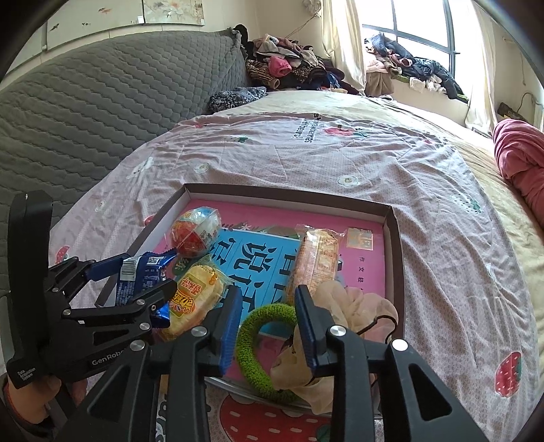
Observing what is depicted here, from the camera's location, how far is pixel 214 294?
18.6 centimetres

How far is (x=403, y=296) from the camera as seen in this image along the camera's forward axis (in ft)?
0.491

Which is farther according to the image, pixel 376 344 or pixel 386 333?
pixel 386 333

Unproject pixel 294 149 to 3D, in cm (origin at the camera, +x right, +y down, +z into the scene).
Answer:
(5.0, -17.8, 39.1)

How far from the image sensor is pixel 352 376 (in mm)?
51

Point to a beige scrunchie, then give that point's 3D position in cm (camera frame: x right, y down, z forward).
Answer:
(360,306), at (5.5, 4.1, 11.2)

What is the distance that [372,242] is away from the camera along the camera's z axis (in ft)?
0.738

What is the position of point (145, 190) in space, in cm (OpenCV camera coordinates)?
(-26.0, -9.9, 37.5)

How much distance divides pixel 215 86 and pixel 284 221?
1.122 metres

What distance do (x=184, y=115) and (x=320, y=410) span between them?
107.9 centimetres

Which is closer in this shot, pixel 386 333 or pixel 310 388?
pixel 310 388

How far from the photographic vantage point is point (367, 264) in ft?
0.682

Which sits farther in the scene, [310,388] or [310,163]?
[310,163]

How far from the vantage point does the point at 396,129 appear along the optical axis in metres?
0.493

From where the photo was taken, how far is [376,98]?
950mm

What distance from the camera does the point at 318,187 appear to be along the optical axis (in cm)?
30.5

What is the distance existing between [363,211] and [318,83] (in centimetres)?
158.7

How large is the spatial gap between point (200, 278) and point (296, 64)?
1.747 meters

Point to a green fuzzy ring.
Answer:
[252,360]
